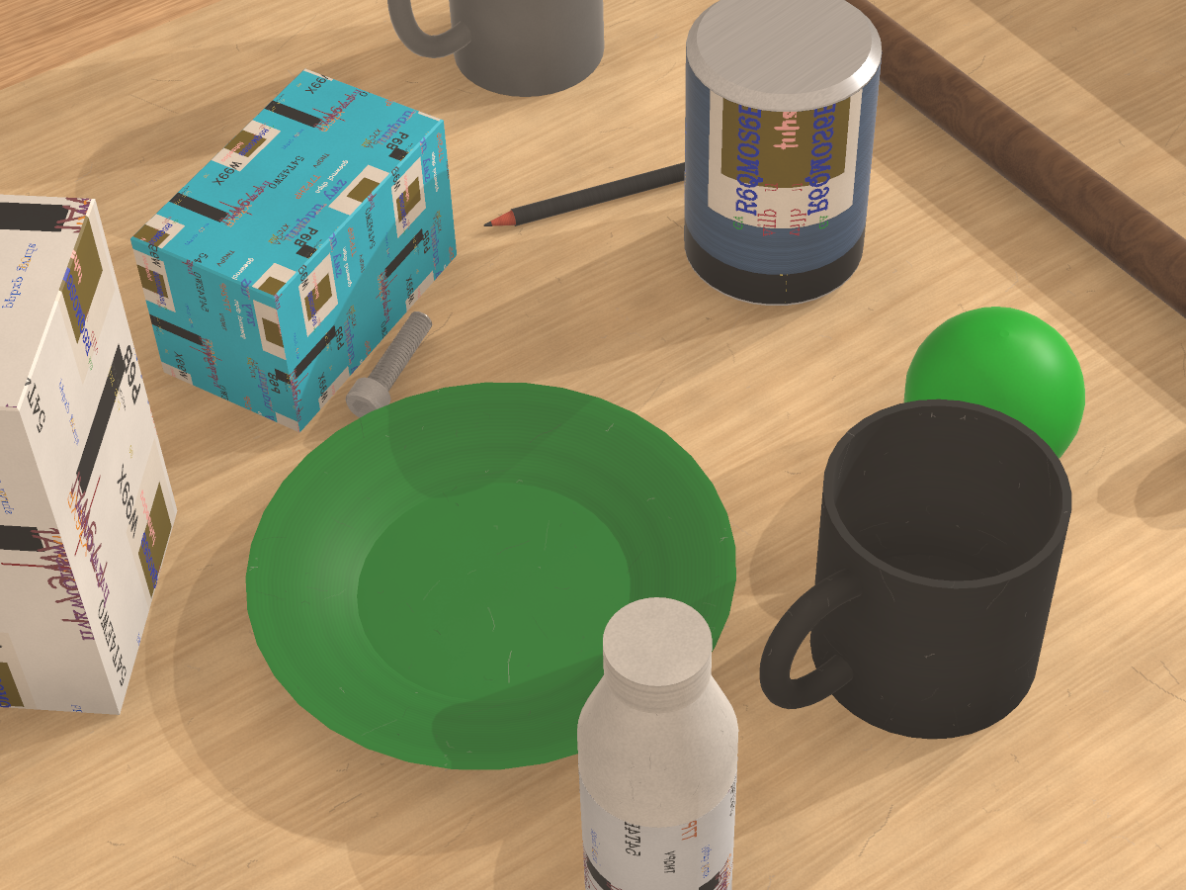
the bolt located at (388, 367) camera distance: 33.6 in
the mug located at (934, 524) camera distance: 30.8 in
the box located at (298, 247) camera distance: 31.8 in
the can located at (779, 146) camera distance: 32.2 in
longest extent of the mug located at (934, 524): 4.5 in
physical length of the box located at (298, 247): 5.5 in
